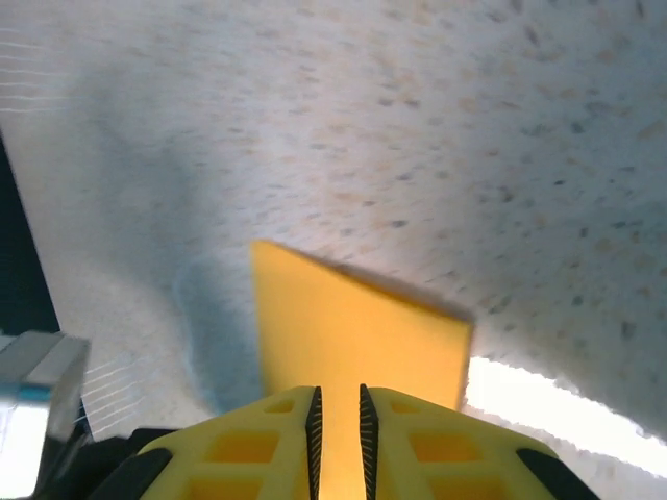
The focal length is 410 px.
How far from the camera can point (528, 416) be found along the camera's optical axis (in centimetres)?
10.0

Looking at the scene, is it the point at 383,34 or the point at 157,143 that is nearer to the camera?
the point at 383,34

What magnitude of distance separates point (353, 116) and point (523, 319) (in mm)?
70

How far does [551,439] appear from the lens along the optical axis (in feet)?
0.319

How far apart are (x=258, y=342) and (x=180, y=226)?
77mm

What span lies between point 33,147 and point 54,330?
35.4cm

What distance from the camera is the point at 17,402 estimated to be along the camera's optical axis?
0.430ft

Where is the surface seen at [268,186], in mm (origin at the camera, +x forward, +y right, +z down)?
(152, -25, -25)

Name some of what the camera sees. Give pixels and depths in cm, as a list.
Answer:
- paper (354, 333): 14.1 cm

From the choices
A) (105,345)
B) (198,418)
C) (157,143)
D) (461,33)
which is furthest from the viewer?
(105,345)

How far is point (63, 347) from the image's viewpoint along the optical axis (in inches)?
6.05

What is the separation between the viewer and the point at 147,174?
0.751 ft

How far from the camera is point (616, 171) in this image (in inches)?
2.95

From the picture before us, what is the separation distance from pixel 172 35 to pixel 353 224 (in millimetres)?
122

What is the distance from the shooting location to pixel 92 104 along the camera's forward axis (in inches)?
10.44

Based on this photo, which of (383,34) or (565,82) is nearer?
(565,82)

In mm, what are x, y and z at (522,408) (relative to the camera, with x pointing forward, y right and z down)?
(101, 47, 39)

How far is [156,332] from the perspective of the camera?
28.7 centimetres
